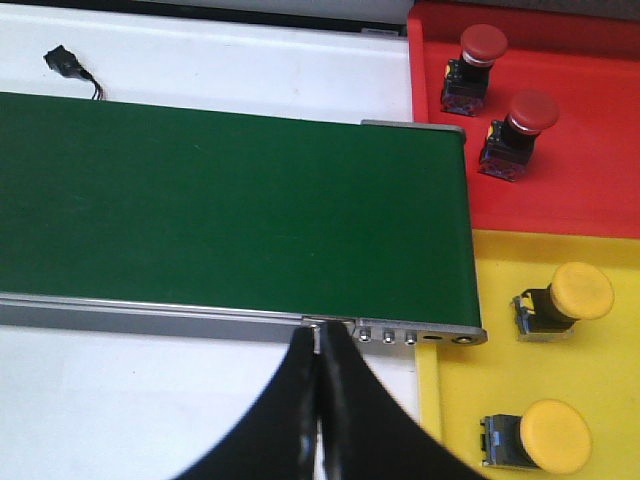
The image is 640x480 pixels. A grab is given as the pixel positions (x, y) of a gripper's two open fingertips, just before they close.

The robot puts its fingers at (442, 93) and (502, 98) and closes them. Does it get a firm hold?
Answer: No

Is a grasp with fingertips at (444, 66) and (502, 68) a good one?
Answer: Yes

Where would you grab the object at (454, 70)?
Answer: [[439, 65], [506, 68]]

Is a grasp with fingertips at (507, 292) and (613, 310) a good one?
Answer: Yes

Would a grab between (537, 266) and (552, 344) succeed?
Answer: Yes

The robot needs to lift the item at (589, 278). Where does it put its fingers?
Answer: [[530, 269], [593, 343]]

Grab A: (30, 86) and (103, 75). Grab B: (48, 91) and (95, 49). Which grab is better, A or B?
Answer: B

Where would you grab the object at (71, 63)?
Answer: [[51, 82], [88, 56]]

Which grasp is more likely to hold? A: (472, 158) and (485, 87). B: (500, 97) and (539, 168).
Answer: B

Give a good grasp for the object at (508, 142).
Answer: [[486, 115], [553, 150]]

